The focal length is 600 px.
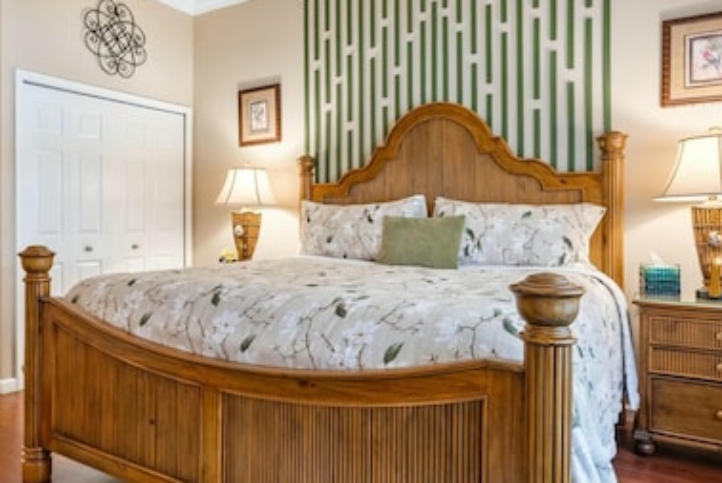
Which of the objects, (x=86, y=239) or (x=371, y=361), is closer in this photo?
(x=371, y=361)

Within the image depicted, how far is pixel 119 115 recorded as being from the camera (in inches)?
164

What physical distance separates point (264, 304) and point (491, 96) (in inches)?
95.0

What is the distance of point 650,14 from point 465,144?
1121 mm

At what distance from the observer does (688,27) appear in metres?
3.21

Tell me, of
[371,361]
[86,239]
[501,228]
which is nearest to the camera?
[371,361]

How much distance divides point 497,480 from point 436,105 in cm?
275

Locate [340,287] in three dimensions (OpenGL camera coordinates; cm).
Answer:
(-7, -15, -201)

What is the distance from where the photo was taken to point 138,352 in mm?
1944

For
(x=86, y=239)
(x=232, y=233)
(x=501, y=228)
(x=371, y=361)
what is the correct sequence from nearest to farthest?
(x=371, y=361)
(x=501, y=228)
(x=86, y=239)
(x=232, y=233)

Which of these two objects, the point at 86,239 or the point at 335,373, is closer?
the point at 335,373

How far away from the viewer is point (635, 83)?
131 inches

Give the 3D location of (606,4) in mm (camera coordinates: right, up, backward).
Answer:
(1291, 1273, -3385)

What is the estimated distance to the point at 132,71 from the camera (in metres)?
4.28

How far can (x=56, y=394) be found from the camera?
2.22 meters

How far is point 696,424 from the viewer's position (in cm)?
279

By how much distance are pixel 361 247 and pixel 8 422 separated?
2.11m

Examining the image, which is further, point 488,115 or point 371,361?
point 488,115

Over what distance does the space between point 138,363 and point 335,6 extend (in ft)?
10.2

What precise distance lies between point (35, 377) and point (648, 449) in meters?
2.65

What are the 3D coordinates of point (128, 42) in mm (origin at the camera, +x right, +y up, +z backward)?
(-1733, 1483, -4248)

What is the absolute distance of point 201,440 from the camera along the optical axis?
1832 millimetres

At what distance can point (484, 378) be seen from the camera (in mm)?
1399
